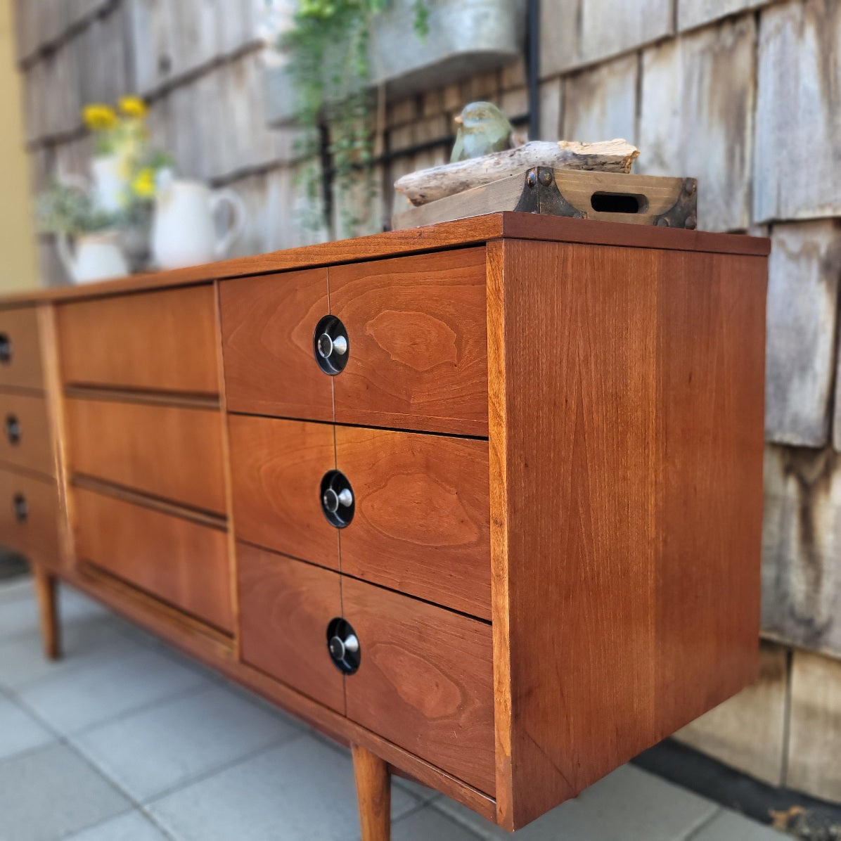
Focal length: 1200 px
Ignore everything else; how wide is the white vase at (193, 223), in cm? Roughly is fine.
17 centimeters
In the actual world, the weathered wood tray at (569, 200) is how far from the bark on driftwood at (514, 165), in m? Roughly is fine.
0.09 meters
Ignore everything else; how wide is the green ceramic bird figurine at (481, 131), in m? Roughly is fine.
0.06 meters
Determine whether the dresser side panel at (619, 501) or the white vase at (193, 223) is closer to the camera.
the dresser side panel
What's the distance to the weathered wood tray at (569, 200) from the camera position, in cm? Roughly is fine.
125 centimeters
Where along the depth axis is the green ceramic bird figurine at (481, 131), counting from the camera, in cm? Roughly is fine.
139 centimeters
